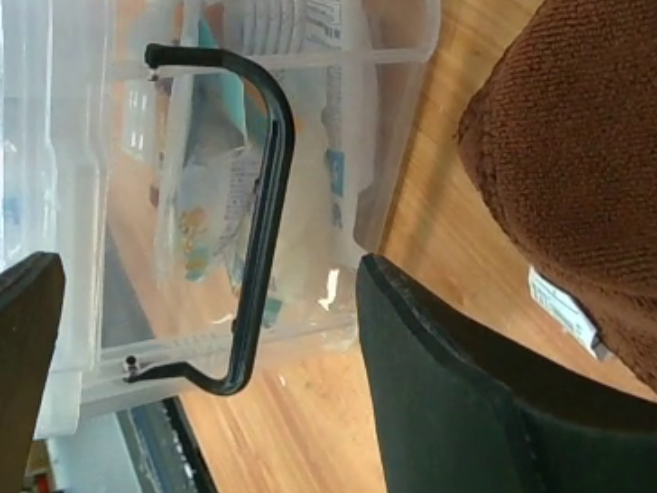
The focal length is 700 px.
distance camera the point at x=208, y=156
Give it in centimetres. The range from the camera to the point at x=208, y=156 is 23.8 cm.
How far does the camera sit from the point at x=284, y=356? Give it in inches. The z-distance from the camera to the point at x=284, y=356 is 10.5 in.
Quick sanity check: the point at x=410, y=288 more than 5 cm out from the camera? Yep.
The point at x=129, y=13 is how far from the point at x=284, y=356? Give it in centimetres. The point at x=284, y=356 and the point at x=129, y=13 are 14.5 cm apart.
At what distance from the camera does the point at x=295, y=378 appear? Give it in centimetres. Measured from the camera, the point at x=295, y=378 is 33.9 cm away.
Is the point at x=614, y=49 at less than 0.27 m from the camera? Yep.
